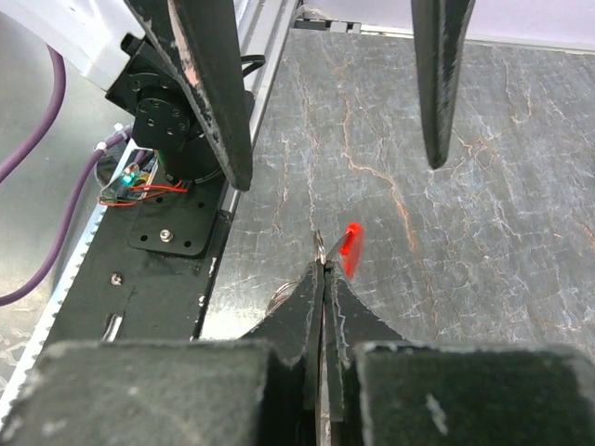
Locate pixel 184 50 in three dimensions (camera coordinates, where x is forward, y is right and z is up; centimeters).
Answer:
(11.2, -3.1, 4.7)

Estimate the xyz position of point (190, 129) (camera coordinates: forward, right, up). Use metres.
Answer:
(0.308, -0.080, 0.070)

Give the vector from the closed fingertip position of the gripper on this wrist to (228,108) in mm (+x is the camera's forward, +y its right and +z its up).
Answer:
(-24, -31, 52)

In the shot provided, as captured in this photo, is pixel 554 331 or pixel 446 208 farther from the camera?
pixel 446 208

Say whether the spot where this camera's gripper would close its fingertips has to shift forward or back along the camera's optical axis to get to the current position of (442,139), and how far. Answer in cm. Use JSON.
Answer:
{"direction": "back", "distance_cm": 2.8}

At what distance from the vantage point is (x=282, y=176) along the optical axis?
0.396 m

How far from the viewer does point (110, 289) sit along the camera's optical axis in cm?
34.6

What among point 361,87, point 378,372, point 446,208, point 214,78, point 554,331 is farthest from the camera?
point 361,87

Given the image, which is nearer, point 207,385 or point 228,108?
point 207,385

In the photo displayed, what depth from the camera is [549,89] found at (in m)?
0.430

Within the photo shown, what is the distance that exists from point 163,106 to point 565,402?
0.291 m

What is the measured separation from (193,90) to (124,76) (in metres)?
0.189

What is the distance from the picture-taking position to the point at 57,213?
0.390 m

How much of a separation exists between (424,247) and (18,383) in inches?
13.30

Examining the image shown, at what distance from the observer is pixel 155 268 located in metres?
0.354

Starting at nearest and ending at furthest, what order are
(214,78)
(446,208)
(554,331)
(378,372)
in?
(378,372) < (214,78) < (554,331) < (446,208)

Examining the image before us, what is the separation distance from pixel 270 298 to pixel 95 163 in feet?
0.748

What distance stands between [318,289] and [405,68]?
41.9cm

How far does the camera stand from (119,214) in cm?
38.2

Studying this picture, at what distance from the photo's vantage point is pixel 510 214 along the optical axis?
1.174 feet

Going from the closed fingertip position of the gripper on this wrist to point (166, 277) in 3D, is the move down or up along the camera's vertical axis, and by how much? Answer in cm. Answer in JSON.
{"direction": "down", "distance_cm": 2.9}

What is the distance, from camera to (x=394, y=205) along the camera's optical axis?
1.218ft

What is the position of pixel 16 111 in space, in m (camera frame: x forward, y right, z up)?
(0.460, -0.305, 0.122)

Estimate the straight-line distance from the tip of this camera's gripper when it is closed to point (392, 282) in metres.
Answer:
0.202

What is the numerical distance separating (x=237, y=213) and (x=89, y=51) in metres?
0.170

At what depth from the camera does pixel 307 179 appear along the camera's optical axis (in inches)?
15.46

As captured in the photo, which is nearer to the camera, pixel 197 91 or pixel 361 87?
pixel 197 91
